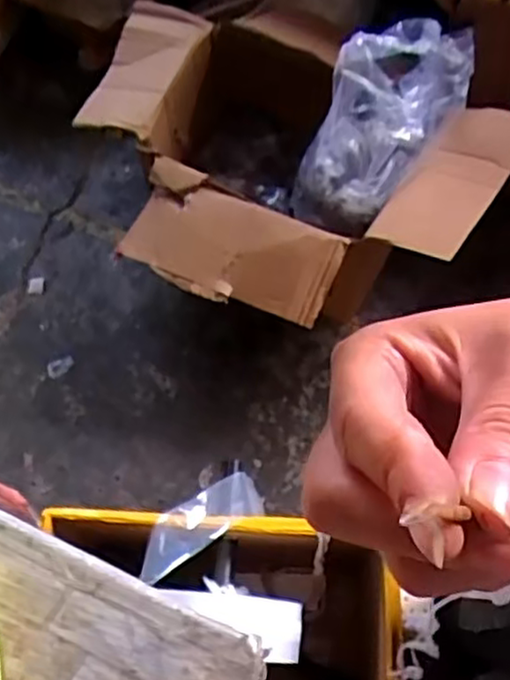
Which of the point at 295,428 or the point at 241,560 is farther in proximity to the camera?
the point at 295,428

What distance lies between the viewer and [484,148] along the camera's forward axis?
3.915ft

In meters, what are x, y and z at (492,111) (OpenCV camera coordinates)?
(0.395, -0.379, 1.186)

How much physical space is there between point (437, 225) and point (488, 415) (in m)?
1.024

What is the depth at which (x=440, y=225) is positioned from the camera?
1.156 metres

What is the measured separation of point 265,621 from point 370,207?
2.249ft

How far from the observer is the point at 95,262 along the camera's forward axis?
146.8 cm

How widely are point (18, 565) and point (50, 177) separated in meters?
1.251

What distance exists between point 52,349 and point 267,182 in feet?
1.841

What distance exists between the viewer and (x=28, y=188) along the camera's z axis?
5.189 ft

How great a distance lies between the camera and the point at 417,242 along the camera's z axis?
111.7cm

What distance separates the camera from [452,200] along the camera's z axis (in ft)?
3.812

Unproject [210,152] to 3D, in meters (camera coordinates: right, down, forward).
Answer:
(-0.092, -0.388, 1.476)

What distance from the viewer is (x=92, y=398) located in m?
1.383

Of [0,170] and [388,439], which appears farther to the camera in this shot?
[0,170]

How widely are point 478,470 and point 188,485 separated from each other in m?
1.246

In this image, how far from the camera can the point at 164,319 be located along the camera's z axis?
142.1cm

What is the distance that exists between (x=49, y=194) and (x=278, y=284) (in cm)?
70.7

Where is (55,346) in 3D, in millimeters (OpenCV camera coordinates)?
(-411, 14, 1440)

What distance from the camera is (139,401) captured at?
1400mm

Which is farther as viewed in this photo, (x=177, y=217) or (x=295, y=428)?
(x=295, y=428)

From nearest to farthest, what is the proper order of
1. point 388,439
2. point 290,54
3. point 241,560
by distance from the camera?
point 388,439 → point 241,560 → point 290,54

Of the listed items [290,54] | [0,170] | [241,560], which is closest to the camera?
[241,560]
